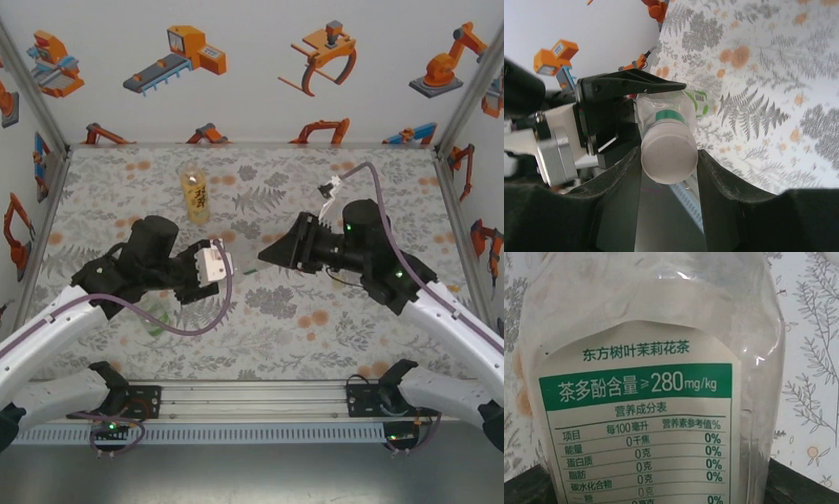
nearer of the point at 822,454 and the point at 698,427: the point at 698,427
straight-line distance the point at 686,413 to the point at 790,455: 10.1 inches
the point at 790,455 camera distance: 12.1 inches
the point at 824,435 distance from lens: 11.8 inches
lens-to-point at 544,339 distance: 2.9 inches
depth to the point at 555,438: 3.1 inches
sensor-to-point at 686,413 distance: 3.1 inches
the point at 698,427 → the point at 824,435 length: 10.0 inches
